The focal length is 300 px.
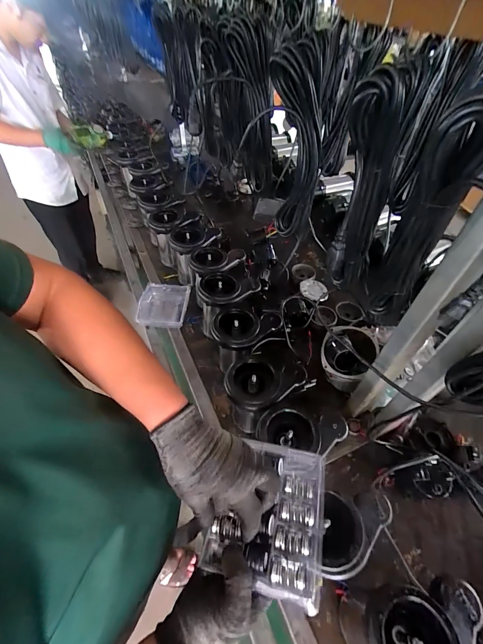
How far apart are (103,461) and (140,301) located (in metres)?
0.728

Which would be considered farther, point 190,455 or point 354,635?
point 354,635

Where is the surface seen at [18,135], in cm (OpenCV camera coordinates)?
(-93.0, -77.7, 123.8)

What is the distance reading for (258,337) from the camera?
2.290 ft

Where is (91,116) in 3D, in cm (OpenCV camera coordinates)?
(-107.5, -147.1, 213.4)

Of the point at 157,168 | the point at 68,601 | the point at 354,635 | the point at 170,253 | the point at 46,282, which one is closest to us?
the point at 68,601

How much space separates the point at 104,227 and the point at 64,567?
8.395 feet

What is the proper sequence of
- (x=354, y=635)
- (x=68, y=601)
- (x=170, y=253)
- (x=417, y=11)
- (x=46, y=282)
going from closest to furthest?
1. (x=68, y=601)
2. (x=46, y=282)
3. (x=417, y=11)
4. (x=354, y=635)
5. (x=170, y=253)

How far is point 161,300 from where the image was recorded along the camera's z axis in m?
1.008

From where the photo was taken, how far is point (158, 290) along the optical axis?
1008 mm

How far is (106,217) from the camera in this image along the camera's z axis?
7.830 feet

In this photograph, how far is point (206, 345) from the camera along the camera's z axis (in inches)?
35.67

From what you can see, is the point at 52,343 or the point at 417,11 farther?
the point at 417,11

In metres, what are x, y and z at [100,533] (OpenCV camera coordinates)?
(-0.132, 0.198, 0.278)

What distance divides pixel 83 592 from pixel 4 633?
7.1 cm

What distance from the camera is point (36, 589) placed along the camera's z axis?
0.739 feet

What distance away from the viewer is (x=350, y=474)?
2.239 feet

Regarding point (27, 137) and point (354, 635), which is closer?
point (354, 635)

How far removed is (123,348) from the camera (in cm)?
37.7

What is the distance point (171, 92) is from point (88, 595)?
131.6 centimetres

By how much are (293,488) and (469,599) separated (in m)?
0.299

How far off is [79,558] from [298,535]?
242mm

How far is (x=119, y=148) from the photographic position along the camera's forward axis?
140.7 centimetres
